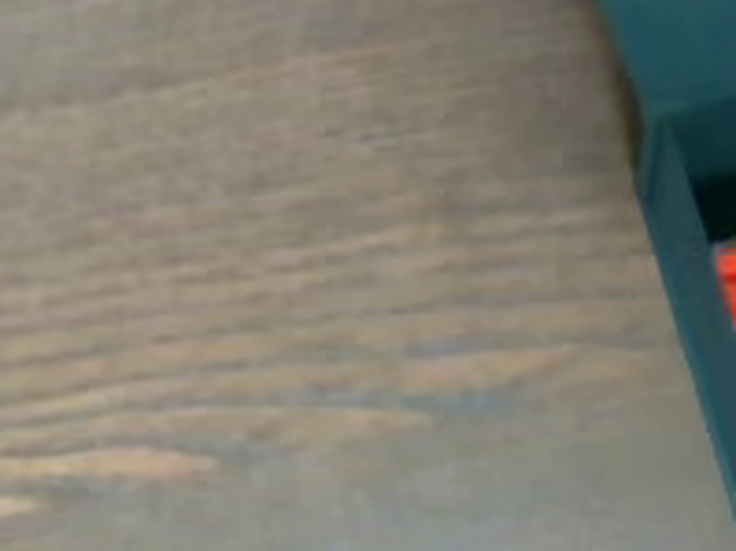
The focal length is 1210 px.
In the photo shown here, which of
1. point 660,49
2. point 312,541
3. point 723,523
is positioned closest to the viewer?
point 660,49

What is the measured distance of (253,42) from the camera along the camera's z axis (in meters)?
0.459

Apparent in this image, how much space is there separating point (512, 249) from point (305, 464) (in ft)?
0.334

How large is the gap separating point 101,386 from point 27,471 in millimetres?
37

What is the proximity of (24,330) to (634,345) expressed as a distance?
21.4 cm

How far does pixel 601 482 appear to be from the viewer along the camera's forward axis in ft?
1.300

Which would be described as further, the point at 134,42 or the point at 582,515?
the point at 134,42

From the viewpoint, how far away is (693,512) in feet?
1.273

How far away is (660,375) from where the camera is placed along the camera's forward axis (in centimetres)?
40.0

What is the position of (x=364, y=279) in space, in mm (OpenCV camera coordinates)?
(0, 1, 428)

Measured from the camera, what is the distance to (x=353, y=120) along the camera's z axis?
44.4cm

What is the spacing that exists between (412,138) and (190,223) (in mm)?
85

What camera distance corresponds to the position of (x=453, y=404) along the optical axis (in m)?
0.412

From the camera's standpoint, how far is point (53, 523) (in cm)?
42.8

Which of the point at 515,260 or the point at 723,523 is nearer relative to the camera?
the point at 723,523

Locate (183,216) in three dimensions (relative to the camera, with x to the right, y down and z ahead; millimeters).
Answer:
(-64, -21, 447)

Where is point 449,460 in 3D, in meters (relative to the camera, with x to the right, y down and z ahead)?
(0.029, 0.062, 0.408)

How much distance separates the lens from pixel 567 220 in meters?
0.420

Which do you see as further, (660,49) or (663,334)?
(663,334)

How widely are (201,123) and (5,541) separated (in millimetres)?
159

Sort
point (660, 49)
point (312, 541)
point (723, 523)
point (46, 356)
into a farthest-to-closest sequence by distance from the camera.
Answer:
point (46, 356) > point (312, 541) > point (723, 523) > point (660, 49)

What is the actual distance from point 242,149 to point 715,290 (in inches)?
7.48

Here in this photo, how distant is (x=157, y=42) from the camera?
46.6cm
